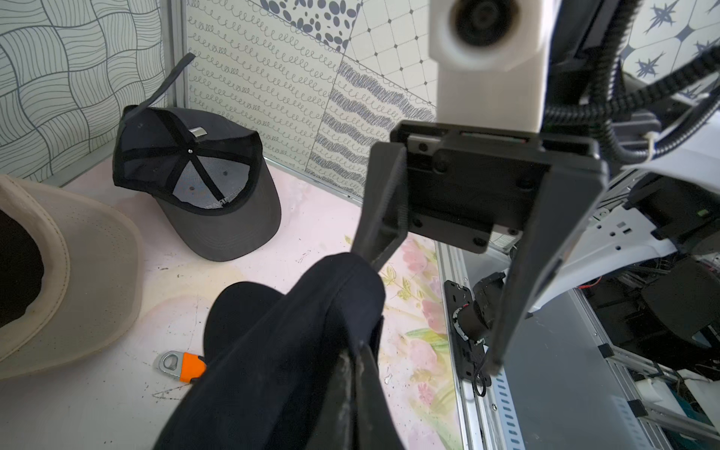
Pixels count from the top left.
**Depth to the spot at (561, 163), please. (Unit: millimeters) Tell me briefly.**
The spot at (561, 163) has a depth from the camera of 112 millimeters.

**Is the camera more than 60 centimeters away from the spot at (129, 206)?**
Nope

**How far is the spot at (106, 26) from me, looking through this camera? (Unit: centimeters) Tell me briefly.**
The spot at (106, 26) appears at a camera distance of 40.3 centimeters.

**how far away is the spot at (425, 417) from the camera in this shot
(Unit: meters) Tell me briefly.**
Looking through the camera, the spot at (425, 417) is about 0.397 meters away.

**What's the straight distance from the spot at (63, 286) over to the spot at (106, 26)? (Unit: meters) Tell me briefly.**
The spot at (63, 286) and the spot at (106, 26) sit about 0.387 meters from each other.

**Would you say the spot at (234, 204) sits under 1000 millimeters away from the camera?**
Yep

